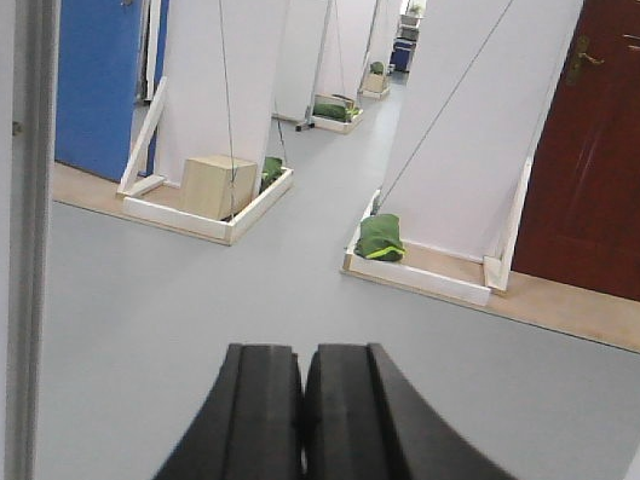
depth from camera for the point at (586, 227)
Measure in metres.
Answer:
2.90 meters
What's the 3D distance the point at (574, 324) to the green bag at (379, 237)? Measure in metres.
Answer:
0.89 meters
Say how far the floor tray at (420, 281) is from the point at (560, 457). Measure in metres.
Answer:
0.98 meters
What's the range from the camera to the green bag at (379, 237)? Measure in metres.
Answer:
2.63 meters
Is the floor tray at (420, 281) nearer than 1.5 meters to the camera or not? True or false?
Answer:
False
Which is the more faraway one, the point at (546, 429) or the point at (574, 324)?
Answer:
The point at (574, 324)
Please tell me the depth of the point at (560, 457) as seen from the camera. Measure in metres.
Answer:
1.77 meters
How far off is the point at (617, 364) from whoever took this picture? Measure in metres.
Answer:
2.35 meters
